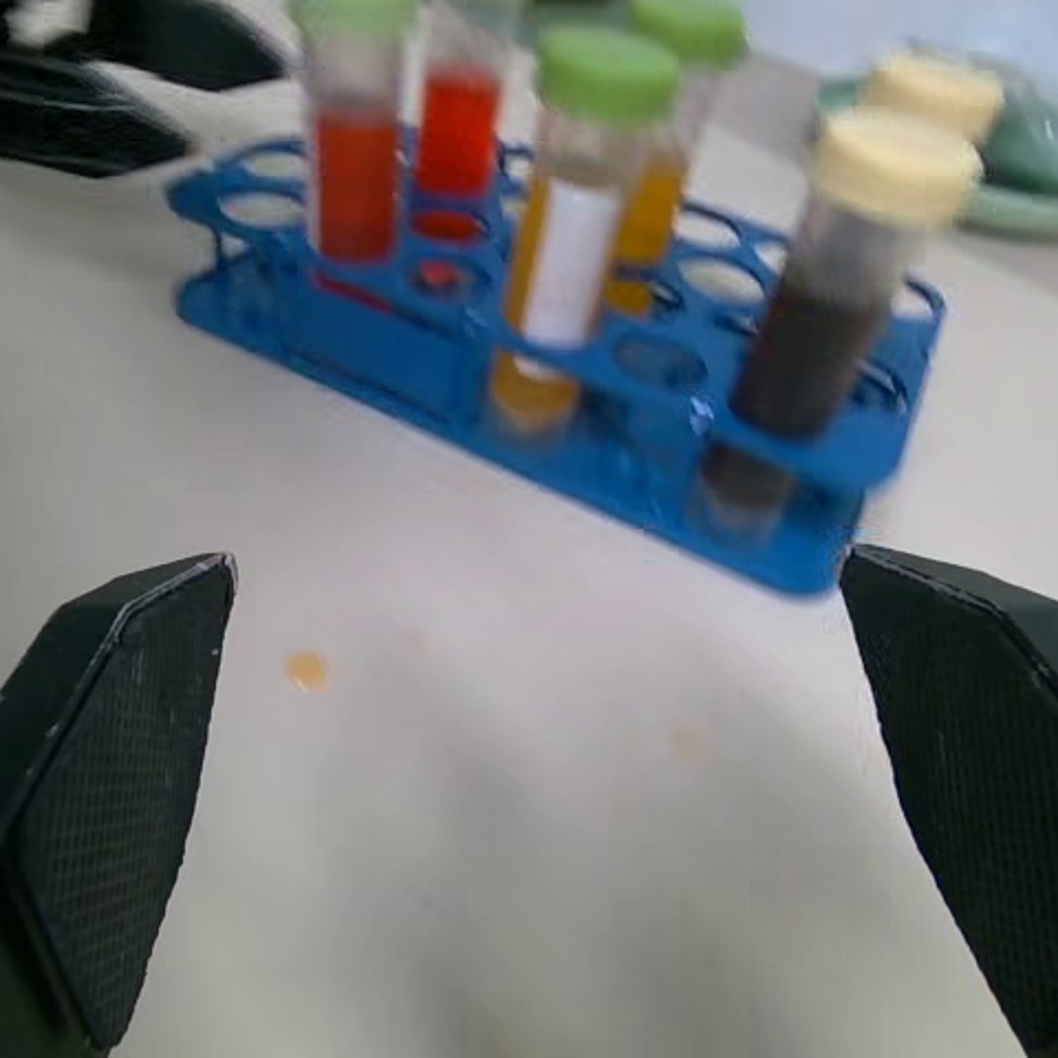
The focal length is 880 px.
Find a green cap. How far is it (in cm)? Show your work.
Position in the image: (607, 76)
Edge pixels: (541, 63), (676, 86)
Span in the image = sqrt((676 - 541)^2 + (86 - 63)^2) = 137 px
True span: about 3.1 cm
Depth = focal length * true span / span in the image = 880 * 3.1 / 137 = 19.9 cm
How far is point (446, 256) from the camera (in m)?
0.27
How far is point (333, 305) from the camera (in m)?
0.27
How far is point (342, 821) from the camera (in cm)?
18.2
